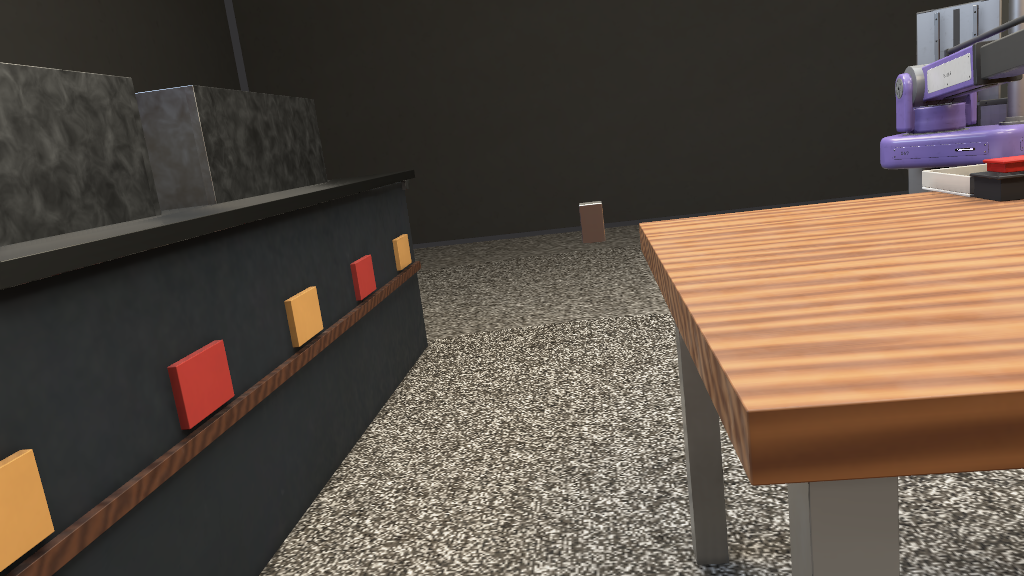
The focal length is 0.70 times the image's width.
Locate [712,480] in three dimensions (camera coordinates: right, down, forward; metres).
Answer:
(0.434, 0.417, 1.570)

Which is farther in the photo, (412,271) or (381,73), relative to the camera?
(381,73)

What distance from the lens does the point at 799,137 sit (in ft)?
23.897

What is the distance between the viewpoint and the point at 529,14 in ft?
23.925

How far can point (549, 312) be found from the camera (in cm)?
409.8

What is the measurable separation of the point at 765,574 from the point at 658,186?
6272 mm

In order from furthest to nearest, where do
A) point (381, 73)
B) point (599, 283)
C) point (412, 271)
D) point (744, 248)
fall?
point (381, 73) → point (599, 283) → point (412, 271) → point (744, 248)

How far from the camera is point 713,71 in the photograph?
284.77 inches

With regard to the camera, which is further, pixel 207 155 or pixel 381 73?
pixel 381 73

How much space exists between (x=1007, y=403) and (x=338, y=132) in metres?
7.752

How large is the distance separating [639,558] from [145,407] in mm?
1111

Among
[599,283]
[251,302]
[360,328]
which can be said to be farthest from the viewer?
[599,283]

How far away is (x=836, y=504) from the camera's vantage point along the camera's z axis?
590 mm

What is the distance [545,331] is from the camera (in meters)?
3.709

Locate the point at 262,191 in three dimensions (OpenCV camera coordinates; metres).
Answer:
(-0.886, -0.343, 2.577)

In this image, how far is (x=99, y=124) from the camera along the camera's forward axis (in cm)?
174.7

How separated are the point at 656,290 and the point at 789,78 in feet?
13.181

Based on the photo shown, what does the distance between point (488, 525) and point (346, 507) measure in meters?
0.459

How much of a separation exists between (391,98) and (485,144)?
3.596 feet

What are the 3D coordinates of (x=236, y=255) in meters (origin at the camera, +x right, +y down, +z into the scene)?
(-0.698, -0.082, 1.838)

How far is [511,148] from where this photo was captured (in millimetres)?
7589

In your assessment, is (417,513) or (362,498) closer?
(417,513)

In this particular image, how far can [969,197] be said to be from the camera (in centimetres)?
137.5
